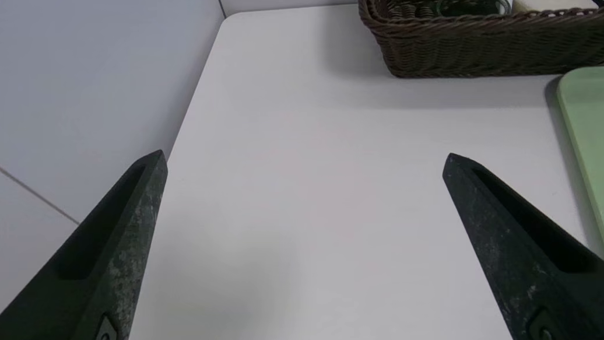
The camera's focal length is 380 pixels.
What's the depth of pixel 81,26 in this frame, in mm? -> 324 mm
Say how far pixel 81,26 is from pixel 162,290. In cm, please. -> 25.2 cm
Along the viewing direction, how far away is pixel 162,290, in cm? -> 34.7 cm
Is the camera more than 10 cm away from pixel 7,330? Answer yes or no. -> no
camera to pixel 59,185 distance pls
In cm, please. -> 31.5 cm
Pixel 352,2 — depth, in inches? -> 22.1 in
